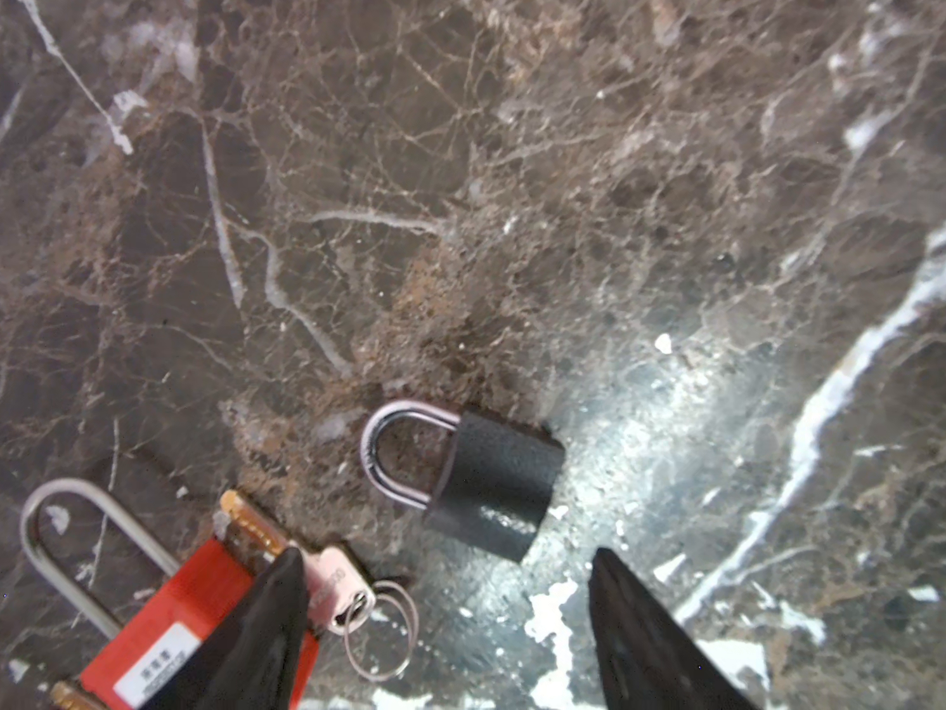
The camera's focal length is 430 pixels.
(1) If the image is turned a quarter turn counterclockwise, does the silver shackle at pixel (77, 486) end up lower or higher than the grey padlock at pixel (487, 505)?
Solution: Lower.
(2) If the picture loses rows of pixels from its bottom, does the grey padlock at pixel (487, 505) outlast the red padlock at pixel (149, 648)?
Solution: Yes.
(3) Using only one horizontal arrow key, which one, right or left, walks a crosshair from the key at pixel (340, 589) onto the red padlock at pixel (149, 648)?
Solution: Left.
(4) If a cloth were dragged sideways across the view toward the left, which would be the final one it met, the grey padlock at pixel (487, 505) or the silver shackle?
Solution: The silver shackle.
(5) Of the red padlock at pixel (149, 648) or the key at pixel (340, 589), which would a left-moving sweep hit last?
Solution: The red padlock.
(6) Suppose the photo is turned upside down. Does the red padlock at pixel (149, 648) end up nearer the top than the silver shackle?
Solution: Yes.
